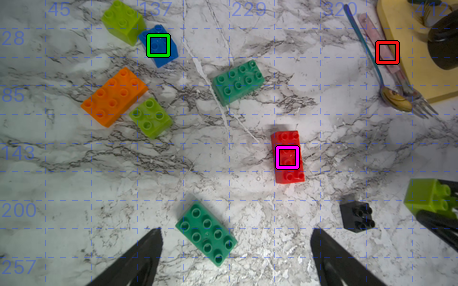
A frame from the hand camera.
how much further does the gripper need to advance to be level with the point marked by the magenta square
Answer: 11.1 cm
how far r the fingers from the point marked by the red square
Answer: 38.4 cm
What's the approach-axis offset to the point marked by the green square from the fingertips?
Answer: 15.1 cm
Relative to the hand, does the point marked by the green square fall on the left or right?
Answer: left
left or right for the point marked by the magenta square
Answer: right
